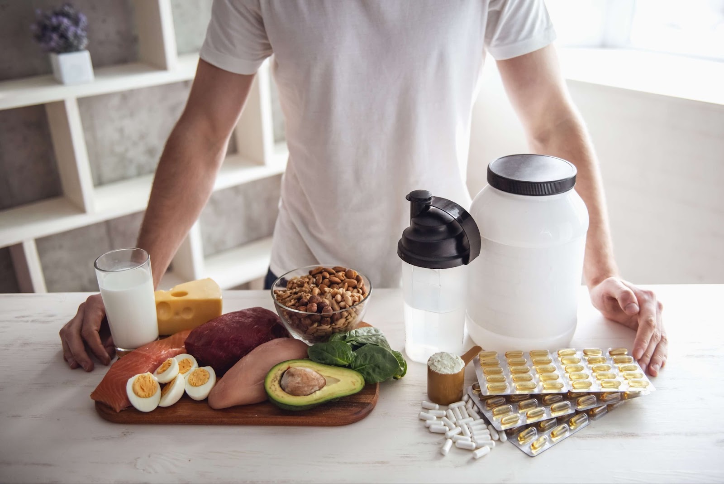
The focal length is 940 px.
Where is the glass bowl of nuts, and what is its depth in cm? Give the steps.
Pixel: (321, 301)
Endpoints: (274, 306), (369, 296)
Span in pixels = sqrt((369 - 274)^2 + (306 - 296)^2) = 96 px
Real span ≈ 11.9 cm
Depth = focal length * real span / span in pixels = 940 * 11.9 / 96 = 116.5 cm
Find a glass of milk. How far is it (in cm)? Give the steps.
Pixel: (128, 297)
Endpoints: (121, 249), (135, 347)
Span in pixels = sqrt((135 - 121)^2 + (347 - 249)^2) = 99 px
Real span ≈ 12.7 cm
Depth = focal length * real span / span in pixels = 940 * 12.7 / 99 = 120.6 cm
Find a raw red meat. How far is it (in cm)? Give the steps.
Pixel: (233, 337)
Endpoints: (189, 354), (278, 319)
Span in pixels = sqrt((278 - 189)^2 + (354 - 319)^2) = 96 px
Real span ≈ 12.0 cm
Depth = focal length * real span / span in pixels = 940 * 12.0 / 96 = 117.5 cm
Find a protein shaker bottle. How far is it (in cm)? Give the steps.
Pixel: (435, 274)
Endpoints: (423, 362), (440, 197)
Span in pixels = sqrt((440 - 423)^2 + (362 - 197)^2) = 166 px
Real span ≈ 20.1 cm
Depth = focal length * real span / span in pixels = 940 * 20.1 / 166 = 113.8 cm
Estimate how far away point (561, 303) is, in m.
1.157
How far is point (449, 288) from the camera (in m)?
1.157
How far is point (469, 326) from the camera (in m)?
1.228
